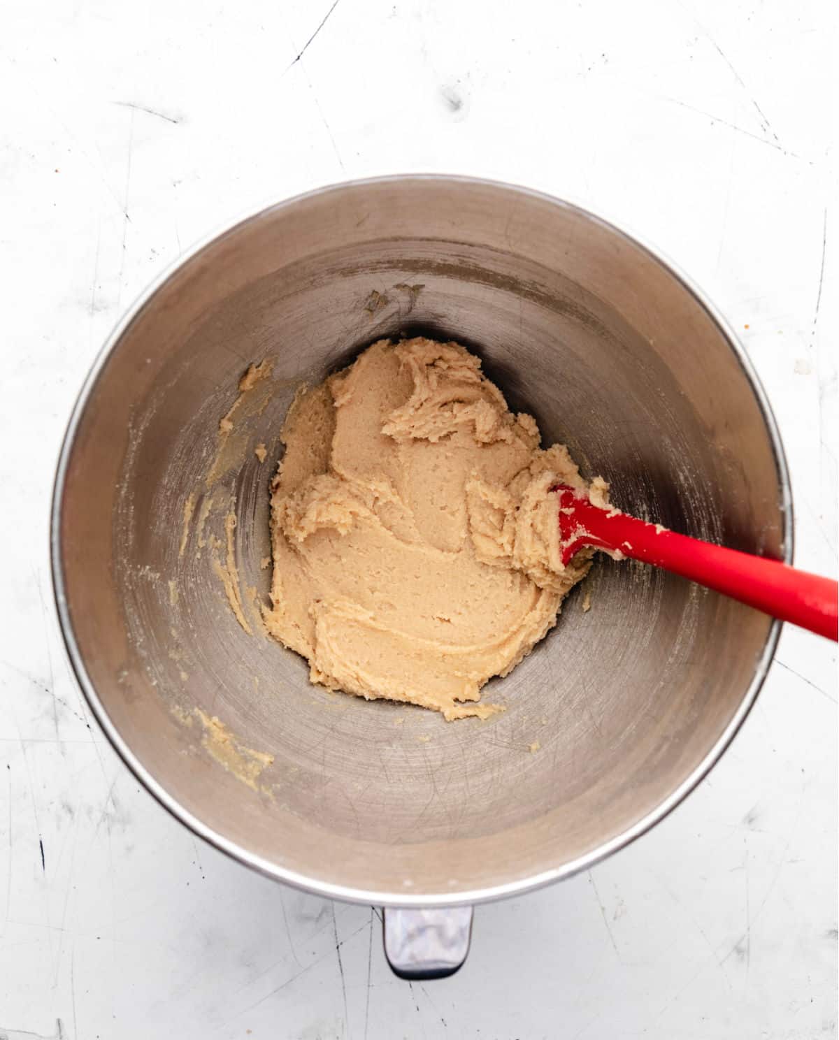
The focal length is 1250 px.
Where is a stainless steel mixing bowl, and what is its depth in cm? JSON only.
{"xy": [564, 695], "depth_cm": 42.0}
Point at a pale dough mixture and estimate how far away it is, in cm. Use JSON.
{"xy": [417, 530], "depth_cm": 44.0}
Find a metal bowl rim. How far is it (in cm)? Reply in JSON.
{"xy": [357, 891], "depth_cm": 35.1}
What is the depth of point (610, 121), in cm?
44.7
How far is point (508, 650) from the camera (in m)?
0.431
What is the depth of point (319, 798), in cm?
39.7
